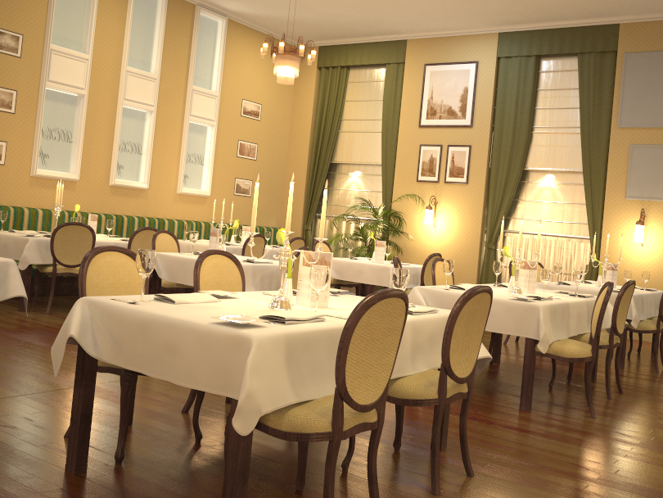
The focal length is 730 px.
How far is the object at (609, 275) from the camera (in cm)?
830.9
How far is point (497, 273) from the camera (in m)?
6.452
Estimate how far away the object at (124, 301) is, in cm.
313.0
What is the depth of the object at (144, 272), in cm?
320.3
